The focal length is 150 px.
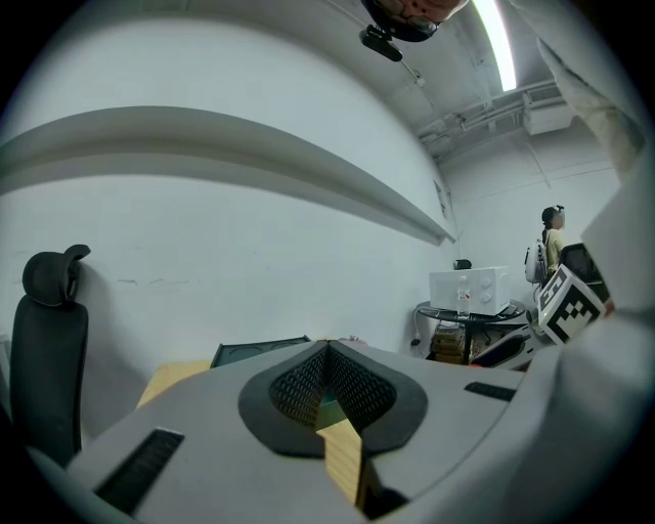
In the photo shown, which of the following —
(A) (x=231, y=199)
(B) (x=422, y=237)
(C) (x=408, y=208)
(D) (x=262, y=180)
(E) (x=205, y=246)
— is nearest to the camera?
(E) (x=205, y=246)

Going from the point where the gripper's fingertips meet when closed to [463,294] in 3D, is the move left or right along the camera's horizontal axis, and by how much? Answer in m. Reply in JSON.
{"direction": "right", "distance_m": 0.754}

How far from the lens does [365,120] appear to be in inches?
32.50

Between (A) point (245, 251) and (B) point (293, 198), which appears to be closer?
(A) point (245, 251)

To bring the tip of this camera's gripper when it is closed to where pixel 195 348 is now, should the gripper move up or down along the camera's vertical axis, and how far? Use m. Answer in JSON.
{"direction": "down", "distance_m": 0.211}

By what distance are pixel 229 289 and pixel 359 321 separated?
2.024 feet

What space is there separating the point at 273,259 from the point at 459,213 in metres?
3.185

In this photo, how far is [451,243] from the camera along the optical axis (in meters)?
2.212

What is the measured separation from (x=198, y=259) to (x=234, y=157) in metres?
0.414

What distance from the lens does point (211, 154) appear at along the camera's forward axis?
42.5 cm

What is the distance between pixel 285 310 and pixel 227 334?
21.2 cm

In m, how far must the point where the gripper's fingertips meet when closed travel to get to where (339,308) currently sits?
0.605

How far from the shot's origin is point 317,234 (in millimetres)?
674

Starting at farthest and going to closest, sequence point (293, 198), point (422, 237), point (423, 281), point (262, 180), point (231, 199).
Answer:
point (422, 237), point (423, 281), point (293, 198), point (262, 180), point (231, 199)

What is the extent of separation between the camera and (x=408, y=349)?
3.535ft

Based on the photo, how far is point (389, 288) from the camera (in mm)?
964

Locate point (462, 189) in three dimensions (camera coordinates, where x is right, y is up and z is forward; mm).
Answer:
(2447, 1336, 2154)

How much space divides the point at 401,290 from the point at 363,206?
65.7cm

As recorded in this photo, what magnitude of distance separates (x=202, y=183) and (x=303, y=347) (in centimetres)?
61.7

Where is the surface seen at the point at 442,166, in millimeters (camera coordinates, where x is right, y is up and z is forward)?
(2298, 1944, 2396)

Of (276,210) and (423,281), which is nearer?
(276,210)

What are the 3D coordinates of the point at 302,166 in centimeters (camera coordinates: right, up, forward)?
(-11.9, 43.9, 63.1)

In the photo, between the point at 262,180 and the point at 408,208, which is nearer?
the point at 262,180

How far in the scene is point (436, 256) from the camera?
5.674 feet

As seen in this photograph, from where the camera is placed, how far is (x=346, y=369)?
85 mm

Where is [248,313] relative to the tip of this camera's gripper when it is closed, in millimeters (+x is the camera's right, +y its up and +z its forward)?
(-275, -117, 355)

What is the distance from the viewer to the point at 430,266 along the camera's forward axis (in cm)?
153.2
